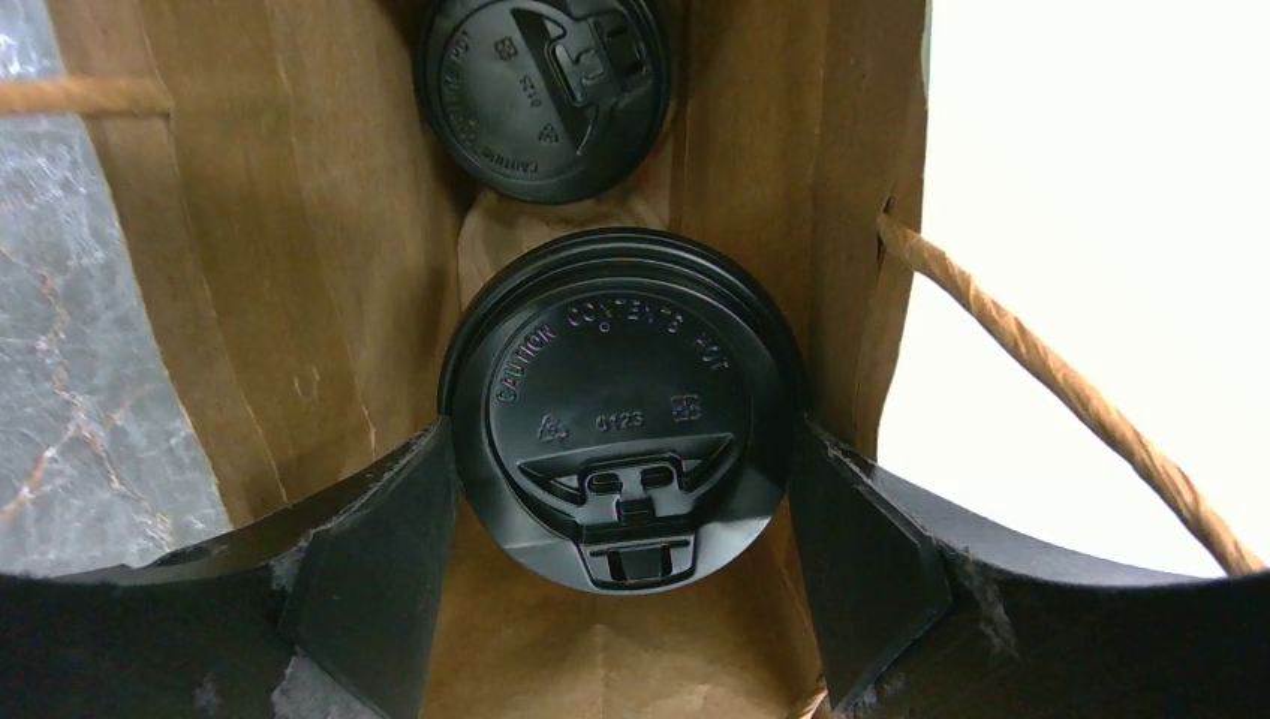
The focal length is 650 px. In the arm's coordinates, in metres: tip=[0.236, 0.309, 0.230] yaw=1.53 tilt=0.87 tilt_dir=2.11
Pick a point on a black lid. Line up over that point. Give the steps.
Black lid: at (623, 393)
Where the gripper would land: (624, 434)
Offset right in the image: about -0.001 m
Offset up in the image: about 0.012 m
Image right, in the arm's axes = (cos(yaw), sin(yaw)) = (cos(1.53), sin(1.53)) = (0.041, 0.999)
Image up, in the arm's axes = (-sin(yaw), cos(yaw)) = (-0.999, 0.041)
Move = offset right * image right + offset up * image up = -0.001 * (0.041, 0.999) + 0.012 * (-0.999, 0.041) = (-0.012, -0.001) m
Target = tip + move = (0.236, 0.309) + (-0.012, -0.001) = (0.224, 0.308) m
Distance to move = sqrt((-0.012)^2 + (-0.001)^2) = 0.012 m
Lined up before the move (within 0.02 m)? 0.012 < 0.02, so yes
